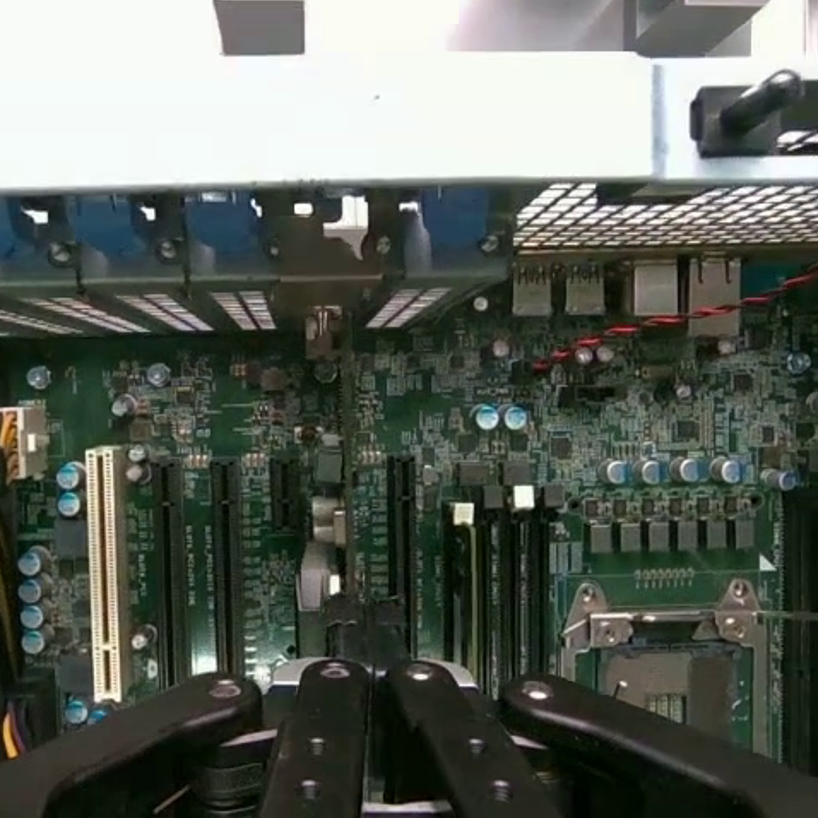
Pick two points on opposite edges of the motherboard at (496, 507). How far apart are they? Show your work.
True size ≈ 27.6 cm
Edges: (19, 490), (790, 519)
Size in pixels = √((790 - 19)² + (519 - 490)²) = 772 px
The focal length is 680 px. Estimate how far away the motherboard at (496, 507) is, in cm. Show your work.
Depth = focal length · true size / size in pixels = 680 · 27.6 / 772 = 24.3 cm
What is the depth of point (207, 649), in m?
0.237
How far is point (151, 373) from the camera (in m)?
0.234
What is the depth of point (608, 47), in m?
0.251
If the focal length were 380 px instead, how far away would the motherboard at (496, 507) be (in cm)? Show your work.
Depth = focal length · true size / size in pixels = 380 · 27.6 / 772 = 13.6 cm
